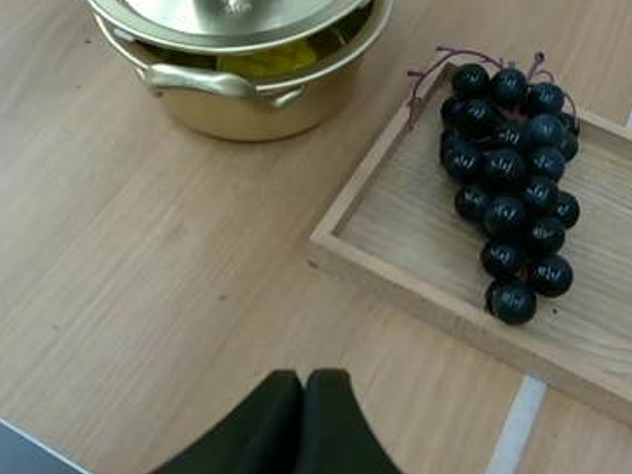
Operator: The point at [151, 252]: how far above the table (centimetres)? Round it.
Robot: Measured up from the table, the point at [151, 252] is at 0 centimetres.
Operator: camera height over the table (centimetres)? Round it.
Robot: The camera is 32 centimetres above the table.
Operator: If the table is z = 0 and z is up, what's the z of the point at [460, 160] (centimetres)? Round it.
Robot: The point at [460, 160] is 5 centimetres above the table.
